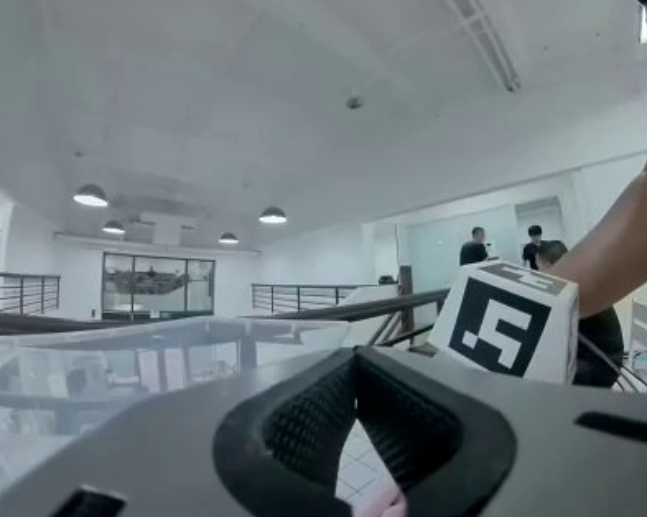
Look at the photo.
Compute the depth of the spot at (239,173) in camera coordinates.
5.12 metres

Compute the depth of the spot at (326,265) in camera coordinates.
5.79 metres

Compute the depth of the spot at (412,56) in camera coordinates.
2.21 metres

Compute the depth of the spot at (323,124) in camera coordinates.
3.66 metres

Compute the depth of the spot at (183,208) in camera coordinates.
6.24 metres

Compute the depth of the spot at (363,88) in camera coordinates.
2.82 metres

Estimate the real-world distance between the spot at (335,218) and the spot at (326,265).
1.31 metres

Quick one: depth of the spot at (335,218)?
4.93 metres

